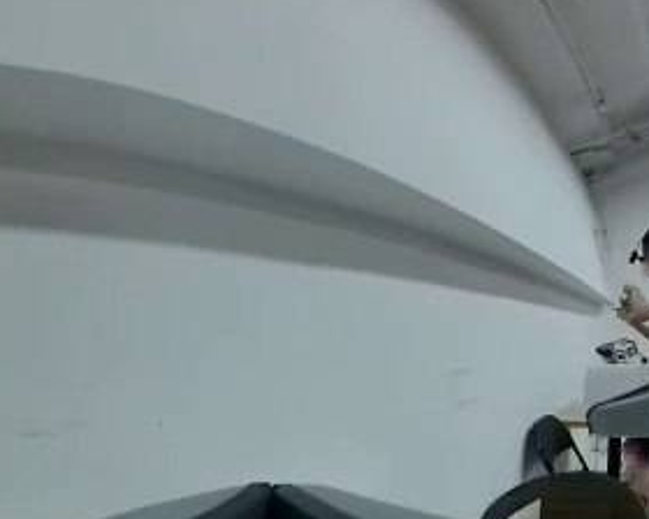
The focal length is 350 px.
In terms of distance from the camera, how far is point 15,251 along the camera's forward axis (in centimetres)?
38.6

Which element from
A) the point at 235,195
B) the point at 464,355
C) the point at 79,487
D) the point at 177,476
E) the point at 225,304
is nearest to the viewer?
the point at 79,487

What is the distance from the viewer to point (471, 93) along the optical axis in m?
1.41

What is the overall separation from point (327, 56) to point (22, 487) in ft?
3.13

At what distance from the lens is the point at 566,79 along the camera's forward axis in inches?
103.60

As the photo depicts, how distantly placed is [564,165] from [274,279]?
3270 millimetres

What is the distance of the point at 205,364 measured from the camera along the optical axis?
1.741 feet

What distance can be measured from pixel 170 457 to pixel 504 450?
1.26 metres

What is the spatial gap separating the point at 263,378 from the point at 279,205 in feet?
1.18

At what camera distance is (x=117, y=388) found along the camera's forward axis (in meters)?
0.43

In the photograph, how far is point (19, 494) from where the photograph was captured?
0.953 feet

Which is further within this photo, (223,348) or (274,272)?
(274,272)

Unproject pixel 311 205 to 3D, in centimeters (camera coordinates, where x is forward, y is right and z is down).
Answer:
(80.2, -2.8, -12.4)

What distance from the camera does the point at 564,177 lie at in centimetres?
267.8

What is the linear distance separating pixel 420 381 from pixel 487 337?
19.20 inches

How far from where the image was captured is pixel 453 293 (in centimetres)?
113.3

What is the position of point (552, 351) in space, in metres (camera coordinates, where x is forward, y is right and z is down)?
(1.817, 1.314, 0.477)

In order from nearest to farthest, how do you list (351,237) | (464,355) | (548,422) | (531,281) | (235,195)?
1. (235,195)
2. (351,237)
3. (464,355)
4. (548,422)
5. (531,281)

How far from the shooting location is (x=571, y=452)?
1453mm

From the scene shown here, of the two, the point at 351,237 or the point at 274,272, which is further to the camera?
the point at 351,237

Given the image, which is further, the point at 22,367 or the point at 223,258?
the point at 223,258

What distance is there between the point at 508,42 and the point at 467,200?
7.022 ft

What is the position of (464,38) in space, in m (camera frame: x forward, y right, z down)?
(1.742, 0.762, -1.189)
